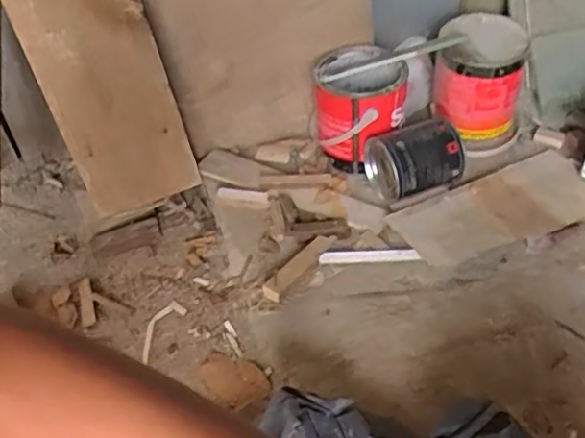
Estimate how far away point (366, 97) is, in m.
0.994
